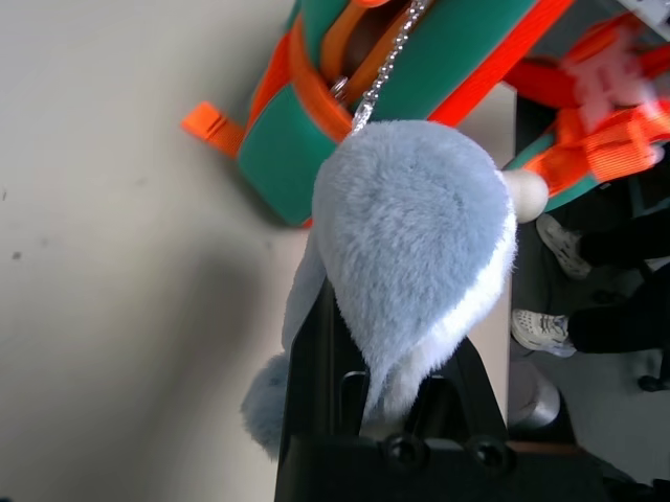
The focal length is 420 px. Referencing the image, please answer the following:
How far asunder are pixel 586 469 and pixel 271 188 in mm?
182

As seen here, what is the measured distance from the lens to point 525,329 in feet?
3.31

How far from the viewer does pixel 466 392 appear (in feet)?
0.28

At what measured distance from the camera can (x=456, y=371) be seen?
0.09m

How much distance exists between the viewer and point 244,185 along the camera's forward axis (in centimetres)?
24.2

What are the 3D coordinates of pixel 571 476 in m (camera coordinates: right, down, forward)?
(0.035, 0.033, 0.061)

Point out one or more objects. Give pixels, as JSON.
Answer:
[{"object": "dolphin charm", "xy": [419, 241]}]

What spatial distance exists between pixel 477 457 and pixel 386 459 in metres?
0.01

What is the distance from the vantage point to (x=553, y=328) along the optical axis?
98.9cm

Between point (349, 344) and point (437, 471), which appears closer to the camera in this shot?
point (437, 471)

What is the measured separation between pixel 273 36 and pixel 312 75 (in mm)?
140

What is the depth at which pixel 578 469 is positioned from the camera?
6.2 centimetres

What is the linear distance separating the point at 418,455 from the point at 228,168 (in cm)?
21.1

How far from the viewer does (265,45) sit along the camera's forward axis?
0.28 meters

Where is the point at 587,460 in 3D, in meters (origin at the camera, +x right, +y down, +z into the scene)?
(0.039, 0.032, 0.063)

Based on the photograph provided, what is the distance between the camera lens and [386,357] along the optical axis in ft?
0.26
